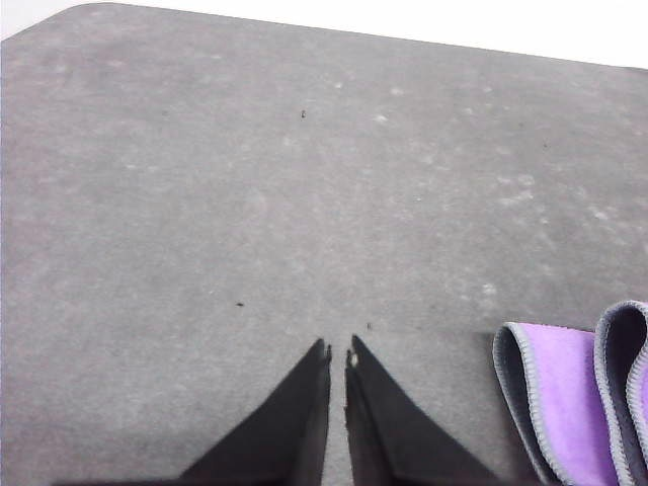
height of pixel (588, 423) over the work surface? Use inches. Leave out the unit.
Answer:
0.7
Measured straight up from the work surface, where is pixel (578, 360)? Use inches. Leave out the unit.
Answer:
0.9
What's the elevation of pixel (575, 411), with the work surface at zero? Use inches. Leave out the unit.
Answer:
0.7
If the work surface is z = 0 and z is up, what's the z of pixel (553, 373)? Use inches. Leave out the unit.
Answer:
0.9
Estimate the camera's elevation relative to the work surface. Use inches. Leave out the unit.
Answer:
7.9
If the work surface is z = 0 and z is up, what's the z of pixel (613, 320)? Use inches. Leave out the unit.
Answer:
1.5
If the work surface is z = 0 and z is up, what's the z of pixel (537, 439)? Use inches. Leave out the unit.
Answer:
0.6
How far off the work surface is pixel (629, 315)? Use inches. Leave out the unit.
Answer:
1.8
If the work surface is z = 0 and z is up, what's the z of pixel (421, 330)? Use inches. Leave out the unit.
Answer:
0.0
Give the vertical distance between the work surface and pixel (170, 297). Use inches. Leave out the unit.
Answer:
0.0
